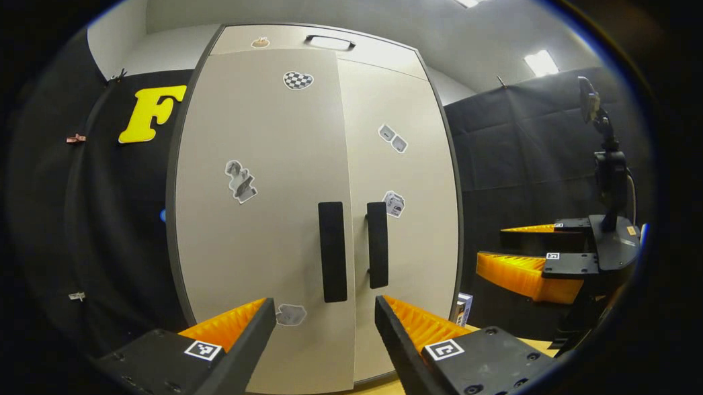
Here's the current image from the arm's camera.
### What's the z-distance of the cabinet at <272, 222> from the camera? I need it in cm. No need to be exact. Answer in a sentence.
The camera is separated from the cabinet at <272, 222> by 26 centimetres.

### Please compute the straight-line distance between the cabinet at <272, 222> and the surface at <205, 314>. I need it in cm. No need to be exact. Answer in a sentence.
Taking depth into account, the cabinet at <272, 222> and the surface at <205, 314> are 20 centimetres apart.

### Which of the two, the surface at <205, 314> or the surface at <404, 64>, is further from the camera? Answer in a sentence.
Of the two, the surface at <205, 314> and the surface at <404, 64>, the farther is the surface at <404, 64>.

### How far into the scene is the surface at <474, 219>, counting from the camera? I need it in cm. No need to be exact. Answer in a sentence.
In camera coordinates, the surface at <474, 219> has a depth of 103 centimetres.

### What depth does the camera see the surface at <303, 251> at? I need it in cm. No need to be exact. Answer in a sentence.
The range from the camera to the surface at <303, 251> is 27 centimetres.

### Depth order question: does the surface at <248, 355> come after the surface at <290, 123> going away from the camera? Yes or no?
no

### How far from the camera would you say the surface at <462, 103> is? I need it in cm. No need to be exact. Answer in a sentence.
As far as I can tell, the surface at <462, 103> is 104 centimetres from the camera.

